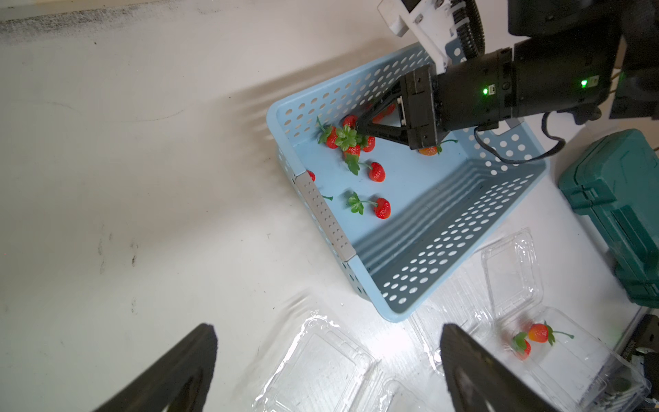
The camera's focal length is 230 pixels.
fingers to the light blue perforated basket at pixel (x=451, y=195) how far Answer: Approximately 12.2 inches.
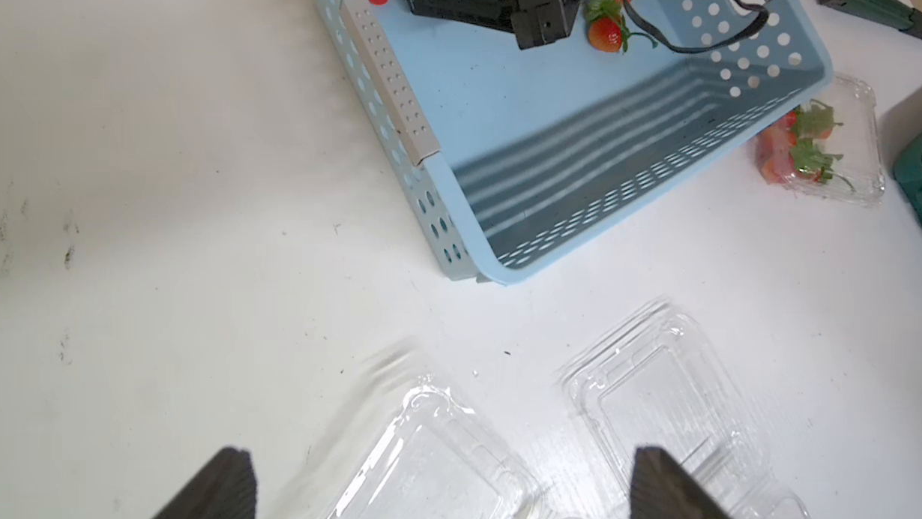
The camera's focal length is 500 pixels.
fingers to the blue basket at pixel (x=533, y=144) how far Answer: Approximately 10.3 inches.
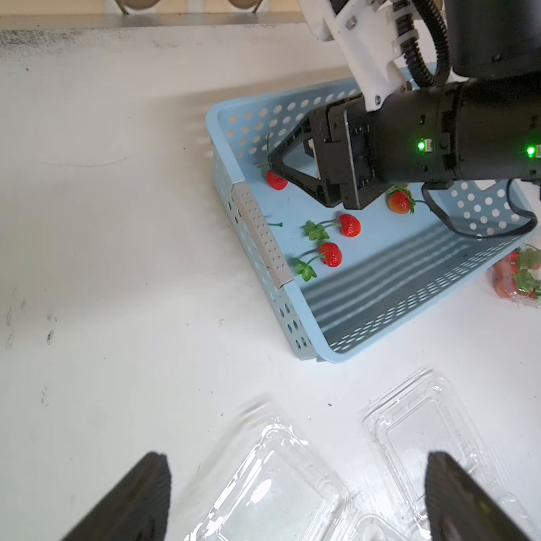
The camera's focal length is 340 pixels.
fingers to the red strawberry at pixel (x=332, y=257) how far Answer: Approximately 10.3 inches.
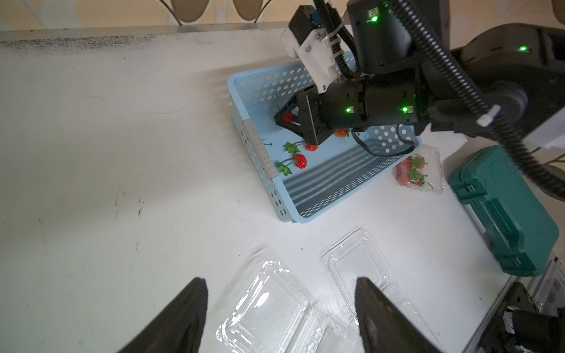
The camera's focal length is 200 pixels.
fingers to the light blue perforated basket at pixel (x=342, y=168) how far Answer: Approximately 12.5 inches.
